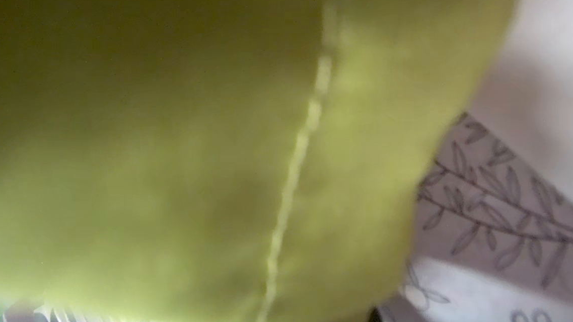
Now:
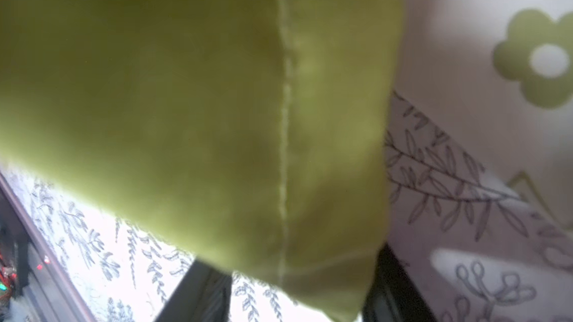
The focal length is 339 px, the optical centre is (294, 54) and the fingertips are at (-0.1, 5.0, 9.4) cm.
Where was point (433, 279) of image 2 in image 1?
out of view
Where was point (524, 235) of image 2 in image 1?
out of view
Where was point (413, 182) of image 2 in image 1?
[460, 206]
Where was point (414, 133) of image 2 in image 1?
[465, 147]
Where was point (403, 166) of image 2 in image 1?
[447, 186]
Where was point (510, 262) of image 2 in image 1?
out of view
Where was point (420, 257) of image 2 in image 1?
[465, 295]
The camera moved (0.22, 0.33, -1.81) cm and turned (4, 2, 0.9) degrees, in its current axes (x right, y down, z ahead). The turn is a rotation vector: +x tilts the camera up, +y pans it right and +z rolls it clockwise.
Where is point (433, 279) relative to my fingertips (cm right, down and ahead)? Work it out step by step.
Match in image 1: out of view, so can't triangulate
Depth ≈ 8.8 cm
Right of the camera ≈ 3.6 cm
Down from the camera ≈ 5.5 cm
Offset = (right, down, depth) - fingertips = (3.6, 5.5, 8.8) - (-0.1, 5.0, 9.4) = (3.7, 0.5, -0.6) cm
Between the fingers? maybe
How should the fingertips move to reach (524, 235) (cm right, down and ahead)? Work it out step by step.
Match in image 1: out of view, so can't triangulate
Depth ≈ 7.5 cm
Right of the camera ≈ 5.1 cm
Down from the camera ≈ 3.7 cm
Offset = (right, down, depth) - fingertips = (5.1, 3.7, 7.5) - (-0.1, 5.0, 9.4) = (5.2, -1.3, -1.9) cm
Between the fingers? no
